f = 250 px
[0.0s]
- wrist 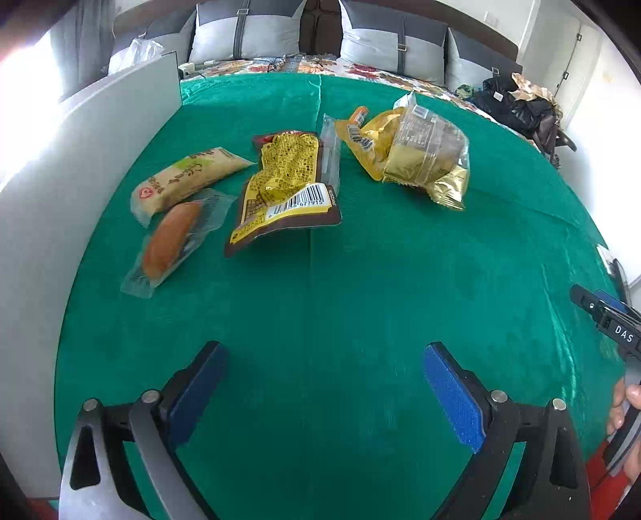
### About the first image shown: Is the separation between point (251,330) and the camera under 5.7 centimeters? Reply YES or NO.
NO

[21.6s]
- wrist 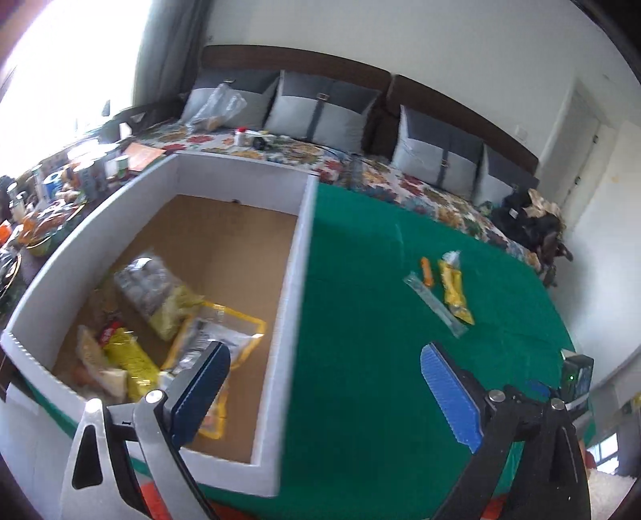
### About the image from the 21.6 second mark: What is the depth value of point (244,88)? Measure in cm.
Somewhere near 106.0 centimeters.

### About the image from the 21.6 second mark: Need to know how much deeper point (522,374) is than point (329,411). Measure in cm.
9.6 centimeters more distance.

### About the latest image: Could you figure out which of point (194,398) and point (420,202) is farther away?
Looks like point (420,202).

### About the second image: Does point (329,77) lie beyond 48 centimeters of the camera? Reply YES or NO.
YES

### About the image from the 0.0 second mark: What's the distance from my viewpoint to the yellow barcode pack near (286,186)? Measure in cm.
I'd say 14.9 centimeters.

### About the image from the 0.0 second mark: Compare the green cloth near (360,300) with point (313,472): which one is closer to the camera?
That would be point (313,472).

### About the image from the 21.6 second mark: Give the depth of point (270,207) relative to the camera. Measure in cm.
Roughly 49.7 centimeters.

